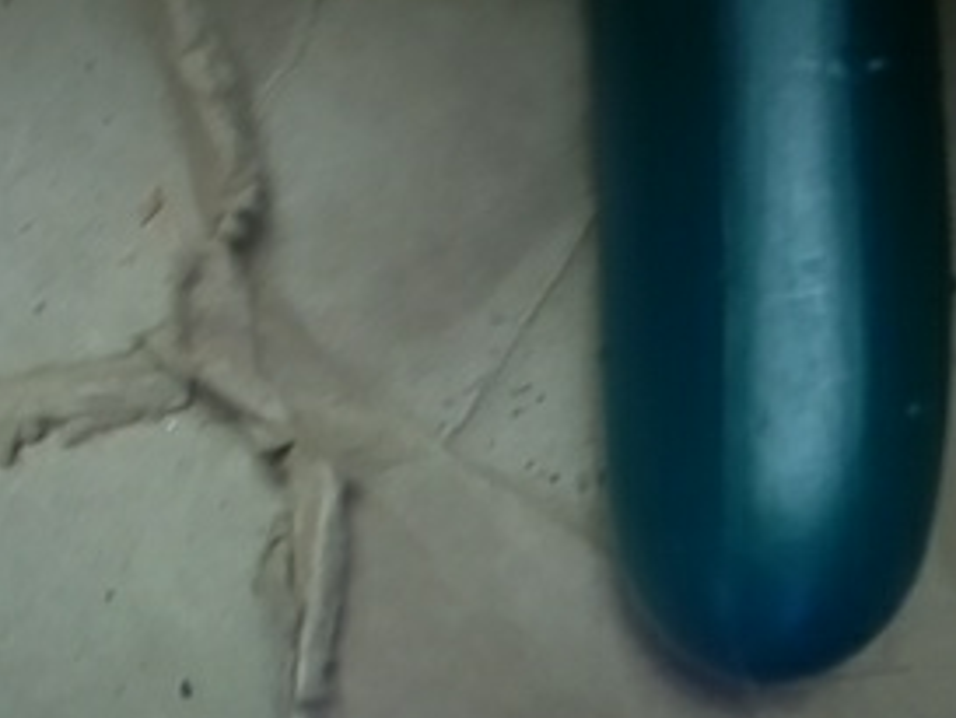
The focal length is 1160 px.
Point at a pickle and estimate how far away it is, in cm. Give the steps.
Pixel: (765, 176)
Endpoints: (598, 183), (948, 168)
Apparent size = √((948 - 598)² + (183 - 168)²) = 350 px
Physical size ≈ 2.6 cm
Depth = focal length · physical size / apparent size = 1160 · 2.6 / 350 = 8.6 cm
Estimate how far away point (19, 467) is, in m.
0.091
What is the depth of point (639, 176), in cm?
8.6
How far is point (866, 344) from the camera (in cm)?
8.1
